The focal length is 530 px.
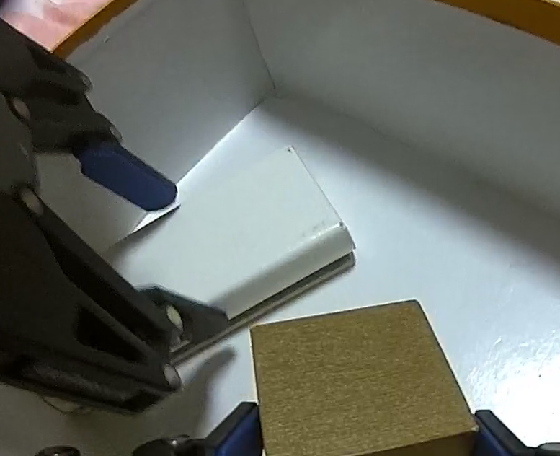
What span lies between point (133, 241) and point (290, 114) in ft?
0.369

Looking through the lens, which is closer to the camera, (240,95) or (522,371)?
(522,371)

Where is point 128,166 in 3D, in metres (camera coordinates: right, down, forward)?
(-0.064, -0.027, 0.222)

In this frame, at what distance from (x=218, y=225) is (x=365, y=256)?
0.070 m

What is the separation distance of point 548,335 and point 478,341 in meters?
0.030

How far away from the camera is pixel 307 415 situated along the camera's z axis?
0.128m

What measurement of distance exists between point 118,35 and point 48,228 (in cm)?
12.4

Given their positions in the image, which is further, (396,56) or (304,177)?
(304,177)

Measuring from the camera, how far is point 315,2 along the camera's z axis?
23.3 centimetres

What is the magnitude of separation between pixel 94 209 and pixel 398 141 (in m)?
0.154

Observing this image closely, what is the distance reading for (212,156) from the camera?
30.4 centimetres

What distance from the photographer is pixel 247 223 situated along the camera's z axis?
0.814 ft

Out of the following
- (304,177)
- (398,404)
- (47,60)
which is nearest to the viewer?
(398,404)

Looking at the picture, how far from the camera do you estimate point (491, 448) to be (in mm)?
107

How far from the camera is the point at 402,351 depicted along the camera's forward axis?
0.466ft

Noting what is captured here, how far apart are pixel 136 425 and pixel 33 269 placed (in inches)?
4.91

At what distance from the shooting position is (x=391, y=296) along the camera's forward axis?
234mm

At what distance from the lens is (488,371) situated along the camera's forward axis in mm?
203

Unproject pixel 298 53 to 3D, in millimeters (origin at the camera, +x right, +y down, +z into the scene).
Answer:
(7, -91, 272)

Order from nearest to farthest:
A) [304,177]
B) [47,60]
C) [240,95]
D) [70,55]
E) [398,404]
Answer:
[398,404]
[47,60]
[70,55]
[304,177]
[240,95]

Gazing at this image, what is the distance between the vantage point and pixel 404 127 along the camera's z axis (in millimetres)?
257

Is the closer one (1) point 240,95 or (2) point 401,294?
(2) point 401,294

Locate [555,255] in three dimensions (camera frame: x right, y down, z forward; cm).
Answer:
(12.2, 1.0, 21.9)
